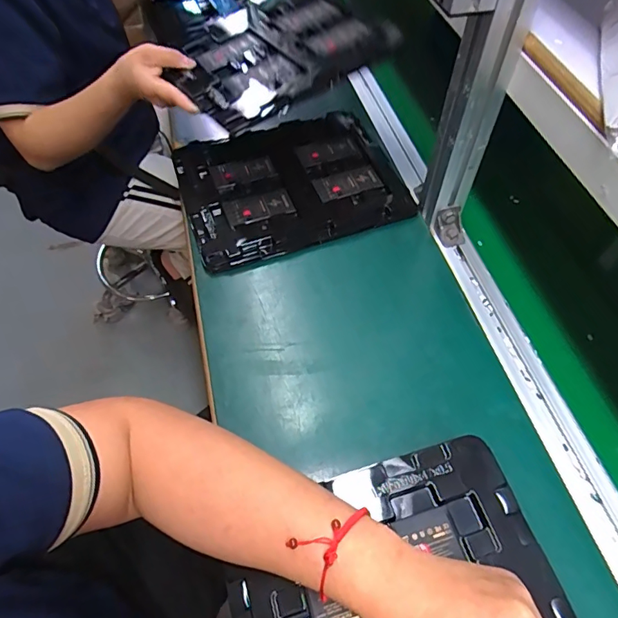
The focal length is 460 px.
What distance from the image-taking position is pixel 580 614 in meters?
0.369

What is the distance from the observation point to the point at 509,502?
0.354 m

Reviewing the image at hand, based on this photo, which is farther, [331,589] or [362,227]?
[362,227]

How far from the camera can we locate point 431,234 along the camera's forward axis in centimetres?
58.2

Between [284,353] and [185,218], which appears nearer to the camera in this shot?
[284,353]

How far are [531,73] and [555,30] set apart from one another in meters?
0.038

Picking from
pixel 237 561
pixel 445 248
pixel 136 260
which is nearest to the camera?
pixel 237 561

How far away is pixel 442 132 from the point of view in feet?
1.639

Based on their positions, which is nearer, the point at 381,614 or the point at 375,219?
the point at 381,614

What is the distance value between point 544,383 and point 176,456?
14.75 inches

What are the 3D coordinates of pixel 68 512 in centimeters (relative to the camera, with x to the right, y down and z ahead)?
(-14.1, 12.0, 27.1)

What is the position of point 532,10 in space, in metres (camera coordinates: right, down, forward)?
(0.189, -0.253, 0.391)

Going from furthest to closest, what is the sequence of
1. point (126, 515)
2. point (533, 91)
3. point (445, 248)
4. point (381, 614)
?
point (445, 248), point (533, 91), point (126, 515), point (381, 614)

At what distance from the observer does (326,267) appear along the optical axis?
21.69 inches

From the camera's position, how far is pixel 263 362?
48.6 cm

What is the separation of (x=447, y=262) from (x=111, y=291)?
3.355 feet

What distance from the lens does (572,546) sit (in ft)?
1.313

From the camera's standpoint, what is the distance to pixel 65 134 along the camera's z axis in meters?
0.684

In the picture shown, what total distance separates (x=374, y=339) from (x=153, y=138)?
74.1cm

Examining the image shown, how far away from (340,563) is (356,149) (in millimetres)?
529

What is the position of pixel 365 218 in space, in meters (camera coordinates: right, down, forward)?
(0.071, -0.115, 0.585)

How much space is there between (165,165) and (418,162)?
0.565 m

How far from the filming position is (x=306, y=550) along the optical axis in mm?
283
